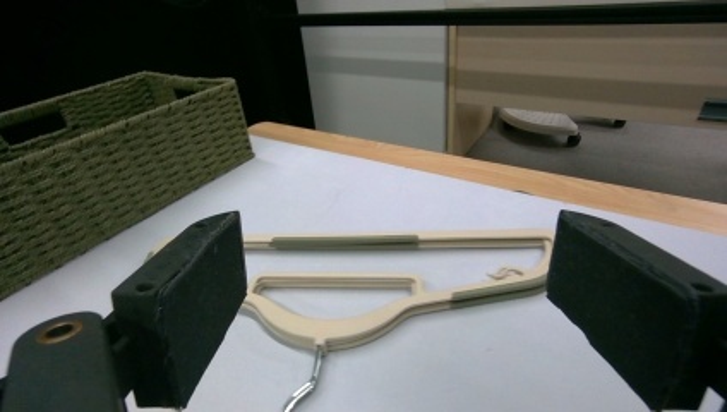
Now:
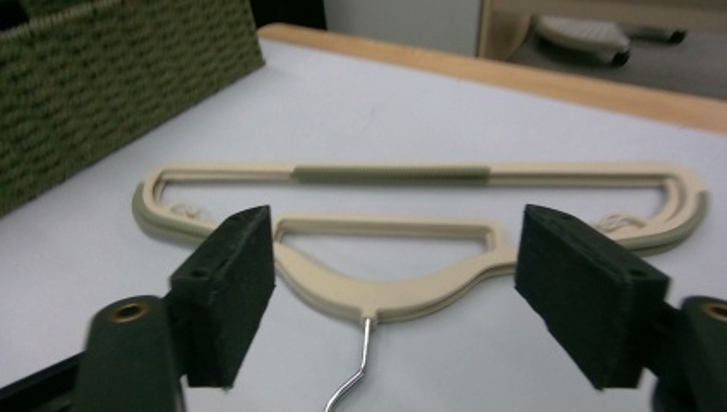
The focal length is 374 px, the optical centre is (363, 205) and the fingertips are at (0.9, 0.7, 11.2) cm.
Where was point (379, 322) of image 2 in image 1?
[328, 349]
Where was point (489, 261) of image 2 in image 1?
[411, 302]
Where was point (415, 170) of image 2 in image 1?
[363, 239]
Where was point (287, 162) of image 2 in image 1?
[267, 234]
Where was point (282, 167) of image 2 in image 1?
[262, 238]
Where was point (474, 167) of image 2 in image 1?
[406, 235]
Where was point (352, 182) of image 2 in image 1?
[316, 249]
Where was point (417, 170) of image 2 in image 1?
[365, 239]
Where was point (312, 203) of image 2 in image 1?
[285, 265]
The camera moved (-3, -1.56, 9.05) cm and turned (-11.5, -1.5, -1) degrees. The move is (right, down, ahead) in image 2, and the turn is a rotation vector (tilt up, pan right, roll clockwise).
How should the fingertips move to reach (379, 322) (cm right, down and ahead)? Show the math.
Match in image 1: (328, 349)
Lens distortion: small
Corrected for the turn = (328, 349) rotated by (11.5, 1.5, 1) degrees = (338, 267)
Shift in y = 267 − 322 = -55 px
Pixels from centre = 267 − 205 = 62 px
Depth = (focal length × move down − pixels from centre × move ahead) / shift = (374 × (-1.56) − 62 × 9.05) / (-55) = (-583.44 − 561.1) / (-55) = -1144.54 / (-55) = 20.8 cm
Right of the camera = (x − centre x) × depth / focal length = (379 − 363) × 20.8 / 374 = 0.9 cm
Down from the camera = (y − centre y) × depth / focal length = (322 − 205) × 20.8 / 374 = 6.5 cm
Offset = (right, down, depth) − fingertips = (0.9, 6.5, 20.8) − (0.9, 0.7, 11.2) = (0.0, 5.8, 9.6) cm
Would closing now pinch that exact spot? no
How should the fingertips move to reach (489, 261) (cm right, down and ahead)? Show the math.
Match in image 1: (411, 302)
Lens distortion: small
Corrected for the turn = (411, 302) rotated by (11.5, 1.5, 1) degrees = (418, 226)
Shift in x = 418 − 489 = -71 px
Pixels from centre = 418 − 363 = 55 px
Depth = (focal length × move right − pixels from centre × move ahead) / shift = (374 × (-3) − 55 × 9.05) / (-71) = (-1122 − 497.75) / (-71) = -1619.75 / (-71) = 22.8 cm
Right of the camera = (x − centre x) × depth / focal length = (489 − 363) × 22.8 / 374 = 7.7 cm
Down from the camera = (y − centre y) × depth / focal length = (261 − 205) × 22.8 / 374 = 3.4 cm
Offset = (right, down, depth) − fingertips = (7.7, 3.4, 22.8) − (0.9, 0.7, 11.2) = (6.8, 2.7, 11.6) cm
Would closing now pinch that exact spot? no
